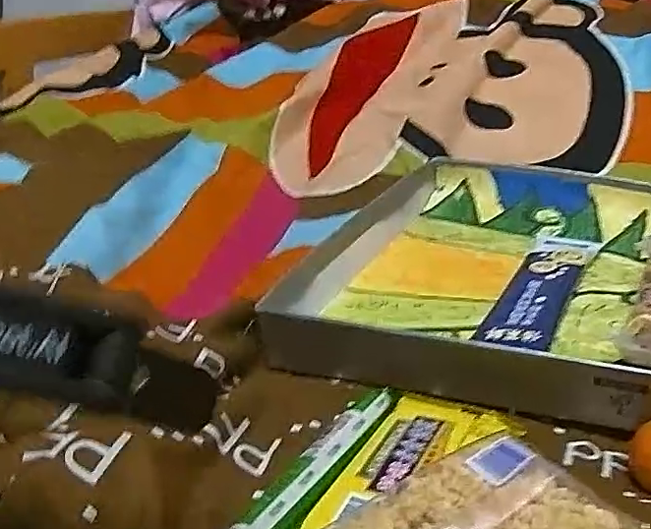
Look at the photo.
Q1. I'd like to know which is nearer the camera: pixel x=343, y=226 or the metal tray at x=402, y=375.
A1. metal tray at x=402, y=375

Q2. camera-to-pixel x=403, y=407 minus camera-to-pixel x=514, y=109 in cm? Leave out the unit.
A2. -31.2

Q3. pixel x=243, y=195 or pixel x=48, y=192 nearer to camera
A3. pixel x=48, y=192

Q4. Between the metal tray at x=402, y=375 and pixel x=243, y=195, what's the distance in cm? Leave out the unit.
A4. 24.5

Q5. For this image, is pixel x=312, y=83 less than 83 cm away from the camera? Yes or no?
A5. yes

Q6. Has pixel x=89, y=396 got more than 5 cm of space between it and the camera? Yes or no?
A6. yes

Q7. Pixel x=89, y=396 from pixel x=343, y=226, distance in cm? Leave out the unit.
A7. 32.8

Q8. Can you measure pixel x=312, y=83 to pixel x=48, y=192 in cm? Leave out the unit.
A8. 24.4

